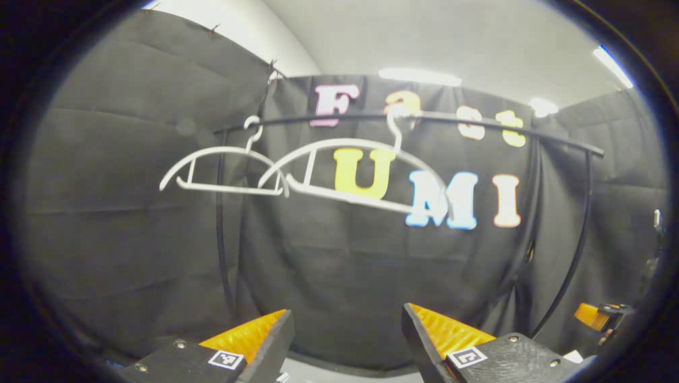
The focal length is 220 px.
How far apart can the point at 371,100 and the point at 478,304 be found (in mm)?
744

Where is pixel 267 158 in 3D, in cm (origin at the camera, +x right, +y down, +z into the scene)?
(-21.1, -11.3, 60.0)

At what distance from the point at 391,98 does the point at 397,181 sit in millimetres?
263

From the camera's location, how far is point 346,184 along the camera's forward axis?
0.545 meters

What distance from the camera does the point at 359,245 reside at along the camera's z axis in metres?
0.526

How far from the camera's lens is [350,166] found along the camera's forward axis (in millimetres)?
545

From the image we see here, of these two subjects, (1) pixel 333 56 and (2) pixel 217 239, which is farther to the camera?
(1) pixel 333 56

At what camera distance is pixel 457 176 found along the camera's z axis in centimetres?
48.5

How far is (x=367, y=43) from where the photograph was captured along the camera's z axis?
3.286 feet

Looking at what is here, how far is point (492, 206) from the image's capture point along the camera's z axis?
468mm

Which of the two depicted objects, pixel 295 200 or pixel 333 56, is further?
pixel 333 56

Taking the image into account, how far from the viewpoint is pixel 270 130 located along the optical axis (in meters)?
0.605

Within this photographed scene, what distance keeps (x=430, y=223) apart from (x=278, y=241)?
0.408m

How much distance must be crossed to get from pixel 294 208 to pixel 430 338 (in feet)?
1.672

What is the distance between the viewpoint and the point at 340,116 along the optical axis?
0.419m

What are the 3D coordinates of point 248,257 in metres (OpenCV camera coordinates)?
(-0.281, 0.225, 0.591)

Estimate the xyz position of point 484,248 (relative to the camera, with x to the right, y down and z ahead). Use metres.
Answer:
(0.388, 0.168, 0.466)

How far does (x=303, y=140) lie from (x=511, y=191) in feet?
1.998

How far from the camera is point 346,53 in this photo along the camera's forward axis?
1.060 meters

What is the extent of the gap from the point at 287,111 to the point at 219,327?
779 mm

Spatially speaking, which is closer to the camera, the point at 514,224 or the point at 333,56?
the point at 514,224
